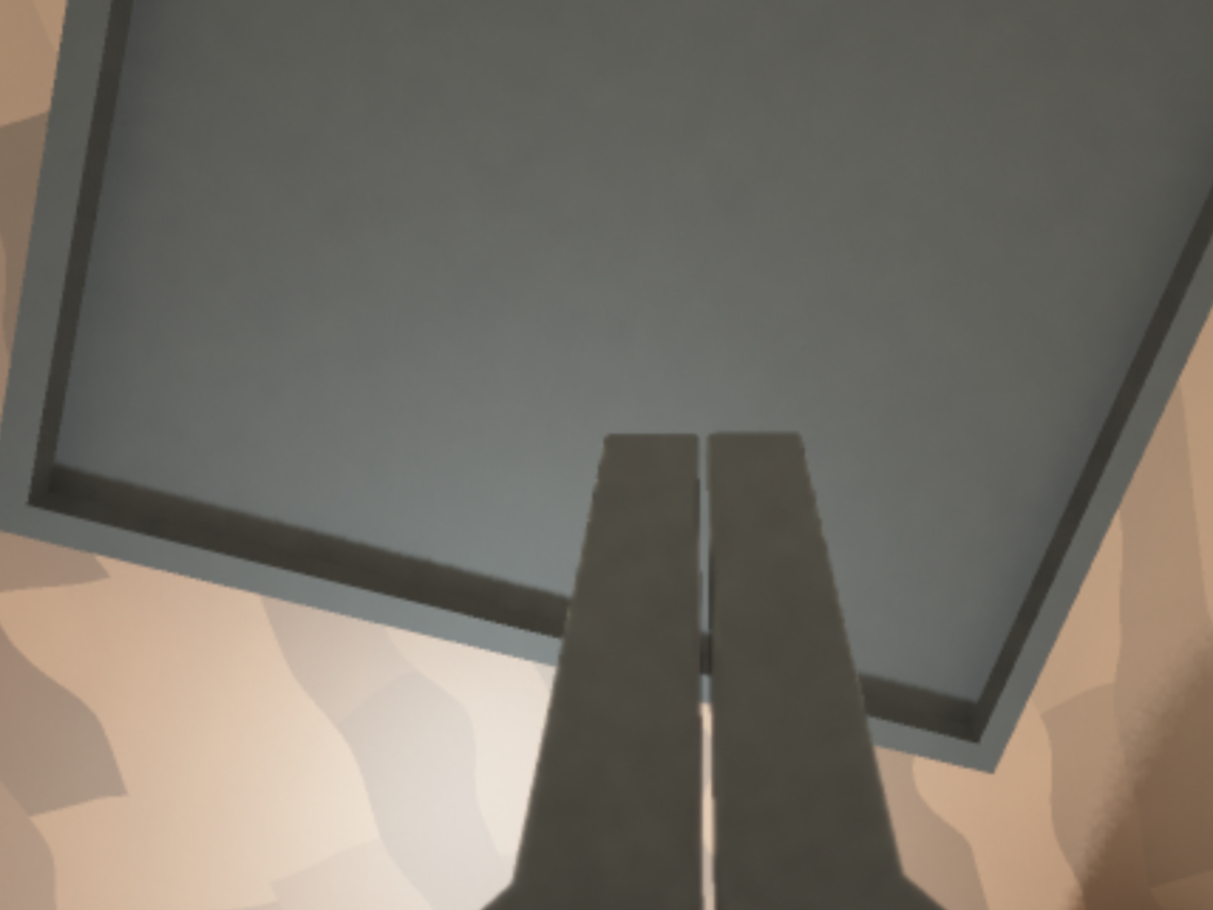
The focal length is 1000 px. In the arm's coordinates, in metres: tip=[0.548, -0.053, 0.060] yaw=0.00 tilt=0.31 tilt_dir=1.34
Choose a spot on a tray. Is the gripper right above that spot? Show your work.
Tray: pixel (647, 233)
Where the gripper would land: (664, 335)
Error right in the picture ≈ -0.003 m
Error up in the picture ≈ 0.019 m
Picture right, in the arm's axes = (cos(yaw), sin(yaw)) = (cos(0.00), sin(0.00)) = (1.000, 0.000)
Picture up, in the arm's axes = (-sin(yaw), cos(yaw)) = (0.000, 1.000)
Move = error right × picture right + error up × picture up = -0.003 × (1.000, 0.000) + 0.019 × (0.000, 1.000) = (-0.003, 0.019) m
New position = tip + move = (0.548, -0.053) + (-0.003, 0.019) = (0.545, -0.034) m
Distance to move = √((-0.003)² + 0.019²) = 0.019 m
Lined up (within 0.02 m)? 0.019 < 0.02, so yes
